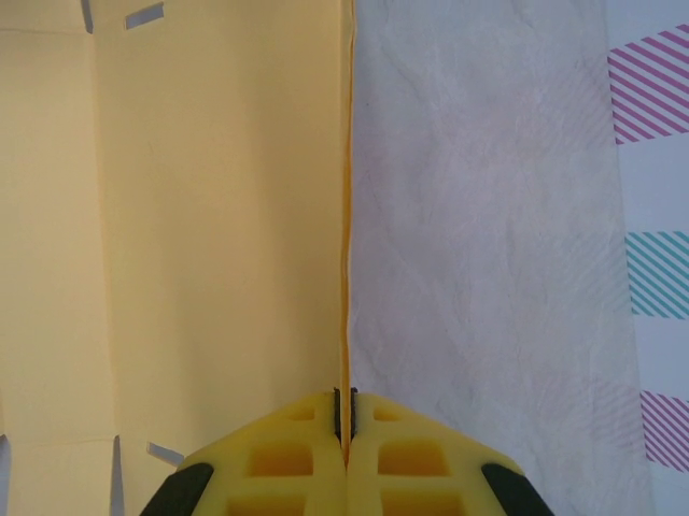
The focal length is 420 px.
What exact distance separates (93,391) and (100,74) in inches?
5.13

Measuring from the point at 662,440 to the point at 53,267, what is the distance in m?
0.577

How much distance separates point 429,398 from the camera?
0.281 meters

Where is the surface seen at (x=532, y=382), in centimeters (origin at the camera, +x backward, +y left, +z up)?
(-34.6, -15.9, -10.1)

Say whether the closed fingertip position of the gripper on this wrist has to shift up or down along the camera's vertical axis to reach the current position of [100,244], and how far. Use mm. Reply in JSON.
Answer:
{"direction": "up", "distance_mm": 41}

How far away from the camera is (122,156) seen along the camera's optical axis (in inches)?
6.62

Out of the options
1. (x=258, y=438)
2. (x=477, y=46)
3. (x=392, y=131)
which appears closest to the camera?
(x=258, y=438)

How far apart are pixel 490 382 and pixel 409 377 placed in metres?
0.083

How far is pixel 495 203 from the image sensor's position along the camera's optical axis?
0.312 m

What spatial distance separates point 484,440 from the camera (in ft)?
1.032

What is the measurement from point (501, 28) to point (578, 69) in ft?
0.355

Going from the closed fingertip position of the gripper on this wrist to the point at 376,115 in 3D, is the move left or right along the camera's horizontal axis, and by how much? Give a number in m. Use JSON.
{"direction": "right", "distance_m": 0.020}

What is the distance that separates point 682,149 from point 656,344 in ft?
0.640

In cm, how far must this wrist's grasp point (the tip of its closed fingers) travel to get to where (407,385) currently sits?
18.8

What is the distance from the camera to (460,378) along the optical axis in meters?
0.297

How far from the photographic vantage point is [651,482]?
47.7 centimetres

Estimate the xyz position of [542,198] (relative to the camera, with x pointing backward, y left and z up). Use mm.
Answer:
(-344, -165, 50)

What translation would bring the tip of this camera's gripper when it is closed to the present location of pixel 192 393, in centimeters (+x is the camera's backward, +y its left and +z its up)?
(-8.0, 6.2, -2.0)

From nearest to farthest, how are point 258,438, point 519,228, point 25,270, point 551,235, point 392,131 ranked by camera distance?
point 258,438, point 25,270, point 392,131, point 519,228, point 551,235

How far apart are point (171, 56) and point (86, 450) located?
164 millimetres

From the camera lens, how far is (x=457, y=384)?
0.295 m

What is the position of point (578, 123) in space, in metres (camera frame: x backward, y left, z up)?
(-0.371, -0.211, 0.121)

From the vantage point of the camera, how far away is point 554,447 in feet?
1.205

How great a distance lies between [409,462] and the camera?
7.1 centimetres

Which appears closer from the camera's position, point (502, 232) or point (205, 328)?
point (205, 328)

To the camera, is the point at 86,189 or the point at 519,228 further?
the point at 519,228

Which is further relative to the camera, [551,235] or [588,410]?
[588,410]
